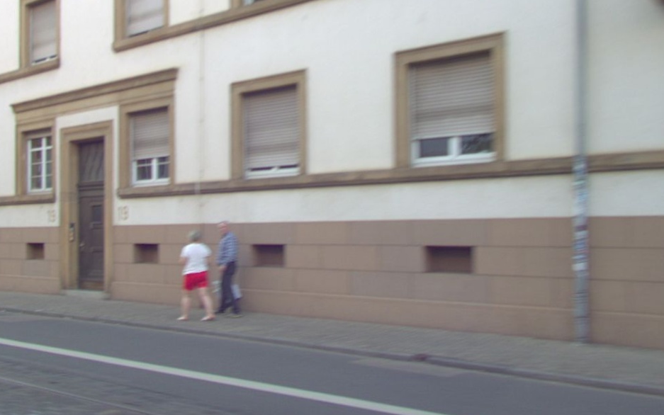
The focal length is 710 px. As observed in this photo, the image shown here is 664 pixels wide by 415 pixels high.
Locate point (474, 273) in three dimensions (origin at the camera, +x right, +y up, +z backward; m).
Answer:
(2.08, -0.95, -10.84)

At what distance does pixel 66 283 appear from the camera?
16180 mm

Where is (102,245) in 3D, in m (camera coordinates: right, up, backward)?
(-5.36, -0.86, -15.99)

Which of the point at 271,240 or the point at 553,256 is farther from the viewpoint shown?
the point at 271,240

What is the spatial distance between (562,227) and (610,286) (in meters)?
0.95

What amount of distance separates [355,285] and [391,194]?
1.60m

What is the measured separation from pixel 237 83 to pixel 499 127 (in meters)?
5.16

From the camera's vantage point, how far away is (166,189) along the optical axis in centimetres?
1423

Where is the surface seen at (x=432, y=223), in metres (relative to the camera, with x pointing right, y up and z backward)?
(1.51, -0.24, -11.09)

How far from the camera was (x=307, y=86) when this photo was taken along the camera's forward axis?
12.4m

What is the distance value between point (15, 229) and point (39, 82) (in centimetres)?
371

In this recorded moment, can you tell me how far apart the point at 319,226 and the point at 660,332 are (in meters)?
5.26

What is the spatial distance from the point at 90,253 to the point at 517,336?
33.4ft

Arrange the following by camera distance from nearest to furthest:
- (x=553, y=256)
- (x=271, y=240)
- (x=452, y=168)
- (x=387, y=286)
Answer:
1. (x=553, y=256)
2. (x=452, y=168)
3. (x=387, y=286)
4. (x=271, y=240)

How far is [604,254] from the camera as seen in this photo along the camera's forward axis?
976cm

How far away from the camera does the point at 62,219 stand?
16.3 meters

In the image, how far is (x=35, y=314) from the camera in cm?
1355

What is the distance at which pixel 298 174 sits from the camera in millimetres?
12769

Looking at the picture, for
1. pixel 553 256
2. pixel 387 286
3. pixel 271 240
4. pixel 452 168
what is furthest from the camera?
pixel 271 240

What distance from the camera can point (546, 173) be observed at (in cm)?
1018

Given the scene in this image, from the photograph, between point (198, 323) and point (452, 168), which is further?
point (198, 323)

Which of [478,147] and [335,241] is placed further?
[335,241]

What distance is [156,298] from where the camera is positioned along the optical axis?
14357 millimetres
